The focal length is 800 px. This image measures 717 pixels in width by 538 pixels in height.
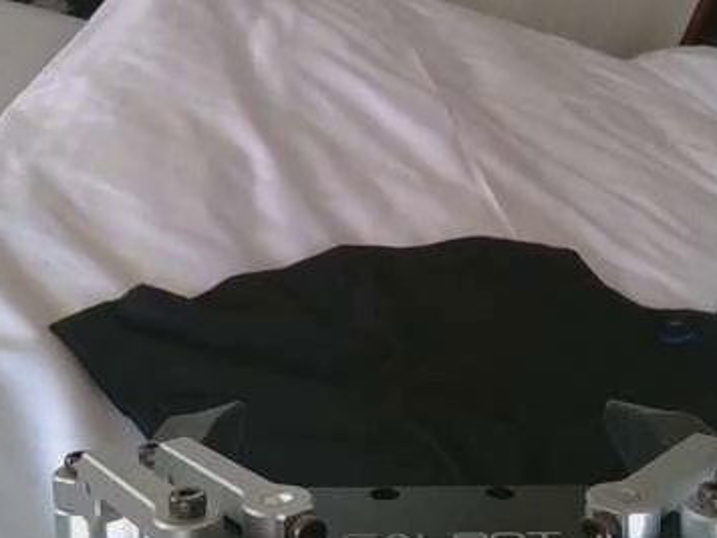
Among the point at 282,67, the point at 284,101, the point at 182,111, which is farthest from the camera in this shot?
the point at 282,67

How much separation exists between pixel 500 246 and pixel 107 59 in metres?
0.460

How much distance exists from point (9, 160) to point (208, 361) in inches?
10.82

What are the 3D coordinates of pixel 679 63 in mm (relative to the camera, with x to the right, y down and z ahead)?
(659, -422, 1589)

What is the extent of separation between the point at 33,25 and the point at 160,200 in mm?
946

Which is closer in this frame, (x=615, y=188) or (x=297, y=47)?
(x=615, y=188)

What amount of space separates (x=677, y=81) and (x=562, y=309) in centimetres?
116.1

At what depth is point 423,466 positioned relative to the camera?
37.0 cm

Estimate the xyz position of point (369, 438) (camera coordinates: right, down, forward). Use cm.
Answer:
(0.6, 8.0, 38.2)

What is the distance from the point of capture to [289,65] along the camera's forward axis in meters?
0.891

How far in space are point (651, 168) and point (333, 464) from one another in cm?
69.5

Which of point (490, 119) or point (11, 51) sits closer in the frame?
point (490, 119)

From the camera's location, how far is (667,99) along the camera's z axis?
4.220ft

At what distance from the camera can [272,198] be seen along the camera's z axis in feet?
1.915

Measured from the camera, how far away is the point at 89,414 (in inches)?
14.34

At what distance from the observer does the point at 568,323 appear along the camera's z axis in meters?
0.541

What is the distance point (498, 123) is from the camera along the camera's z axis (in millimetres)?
901

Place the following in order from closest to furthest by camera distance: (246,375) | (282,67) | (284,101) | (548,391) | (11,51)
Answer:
(246,375) < (548,391) < (284,101) < (282,67) < (11,51)

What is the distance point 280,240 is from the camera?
535mm

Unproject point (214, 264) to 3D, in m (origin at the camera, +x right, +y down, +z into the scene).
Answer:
(-0.087, -0.003, 0.484)

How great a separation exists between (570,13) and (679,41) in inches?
22.34

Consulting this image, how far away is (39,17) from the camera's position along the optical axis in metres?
1.354
